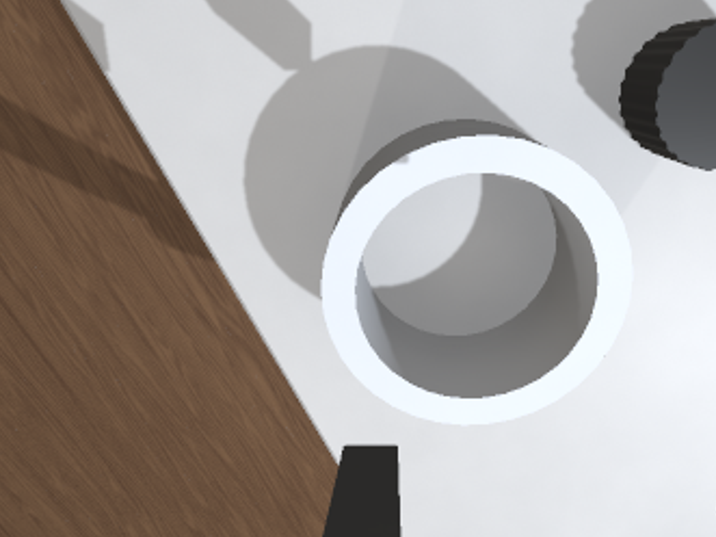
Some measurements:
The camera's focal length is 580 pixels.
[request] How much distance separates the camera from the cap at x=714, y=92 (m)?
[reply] 0.175 m
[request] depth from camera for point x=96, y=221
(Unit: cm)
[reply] 100.7 cm
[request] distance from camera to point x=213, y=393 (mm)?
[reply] 1108 mm
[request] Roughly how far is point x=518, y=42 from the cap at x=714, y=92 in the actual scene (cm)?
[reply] 6.4 cm
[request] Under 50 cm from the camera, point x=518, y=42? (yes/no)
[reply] Yes
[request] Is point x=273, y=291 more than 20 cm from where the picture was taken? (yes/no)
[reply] Yes
